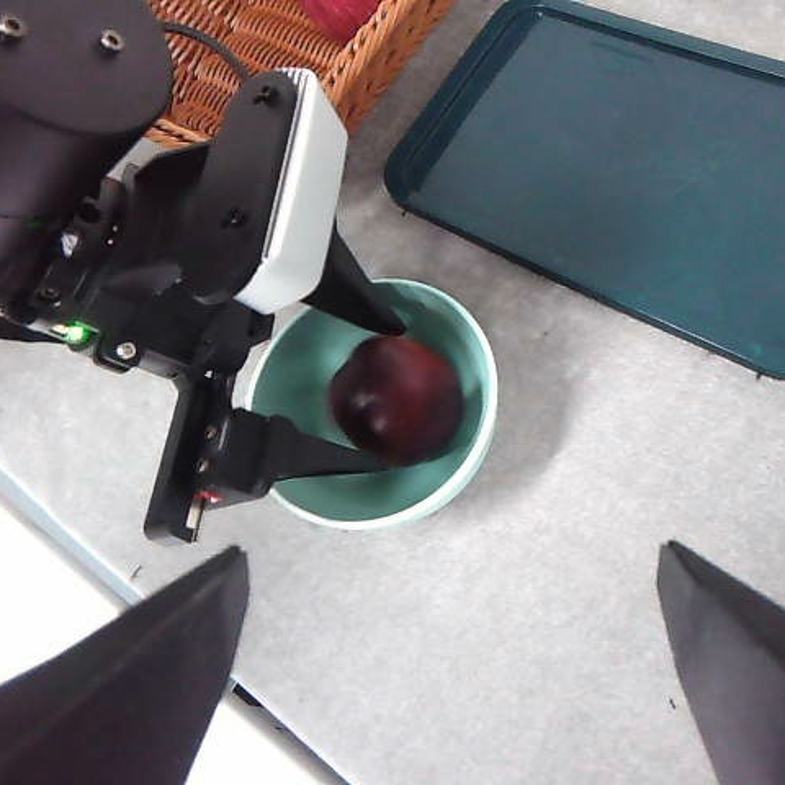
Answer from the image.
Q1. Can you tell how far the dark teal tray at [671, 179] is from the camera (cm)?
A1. Around 39.1 centimetres.

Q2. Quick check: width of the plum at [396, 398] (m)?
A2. 0.061 metres wide.

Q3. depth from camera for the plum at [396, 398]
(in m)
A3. Maybe 0.321 metres.

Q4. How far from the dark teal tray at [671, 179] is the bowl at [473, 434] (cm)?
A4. The distance is about 17.6 centimetres.

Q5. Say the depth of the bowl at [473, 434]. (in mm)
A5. About 344 millimetres from the camera.

